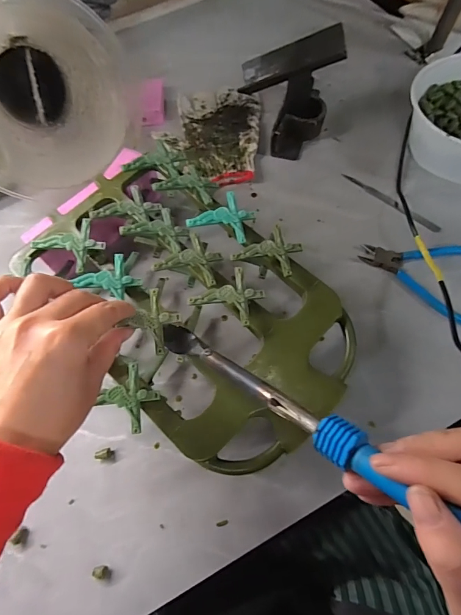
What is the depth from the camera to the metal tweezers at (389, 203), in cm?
47.6
